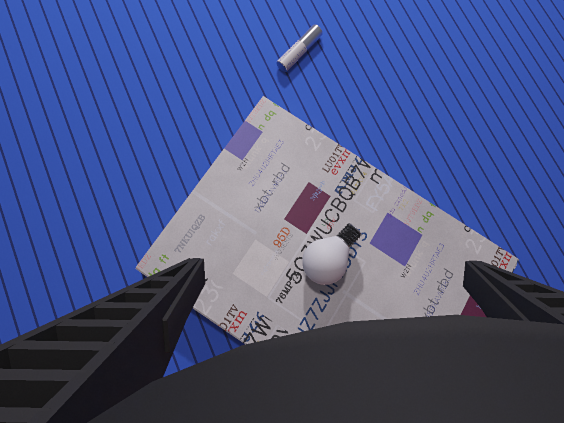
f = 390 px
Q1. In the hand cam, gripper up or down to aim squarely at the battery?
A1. up

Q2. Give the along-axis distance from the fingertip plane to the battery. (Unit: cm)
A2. approximately 19.4 centimeters

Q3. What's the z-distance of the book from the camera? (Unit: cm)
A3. approximately 25.5 centimeters

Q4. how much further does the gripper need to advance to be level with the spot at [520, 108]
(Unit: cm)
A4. approximately 20.4 centimeters

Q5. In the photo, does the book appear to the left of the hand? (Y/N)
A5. Y

